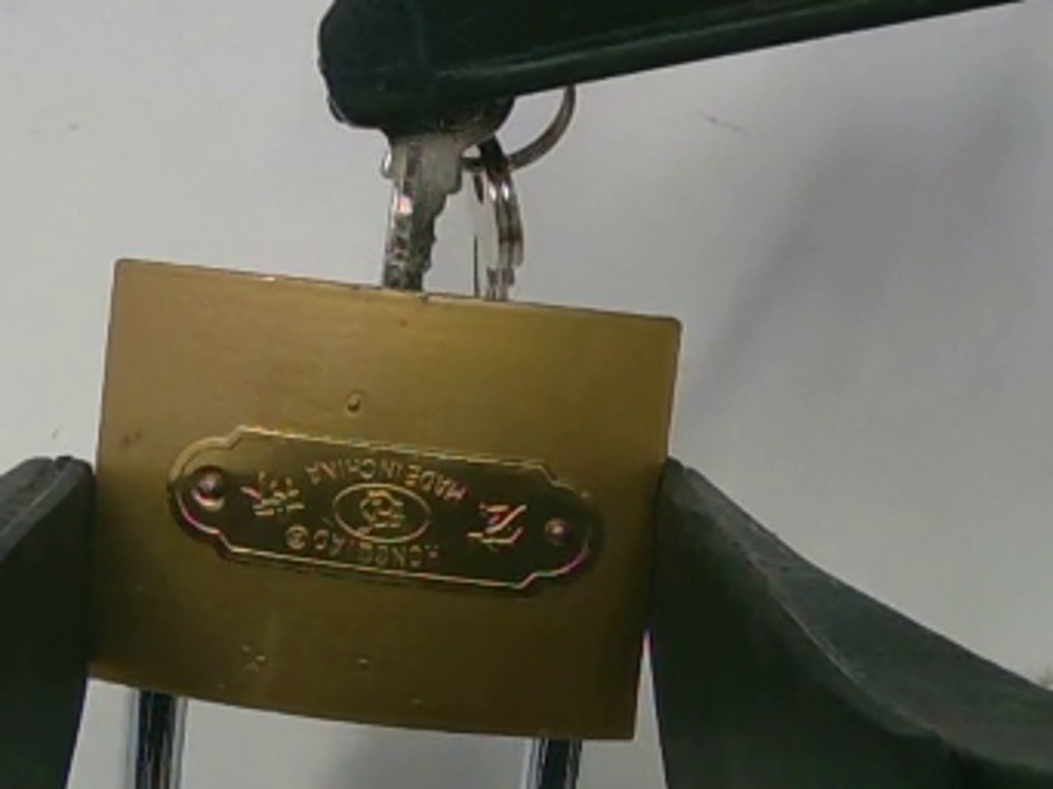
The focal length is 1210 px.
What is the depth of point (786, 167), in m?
0.342
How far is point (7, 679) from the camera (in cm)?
11.1
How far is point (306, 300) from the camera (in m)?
0.138
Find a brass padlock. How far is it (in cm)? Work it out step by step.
Position in the image: (374, 494)
Edges: (353, 719), (398, 293)
Size in pixels = √((398 − 353)² + (719 − 293)²) = 428 px
Real size ≈ 4.9 cm
Distance from the camera = focal length × real size / size in pixels = 1210 × 4.9 / 428 = 13.9 cm
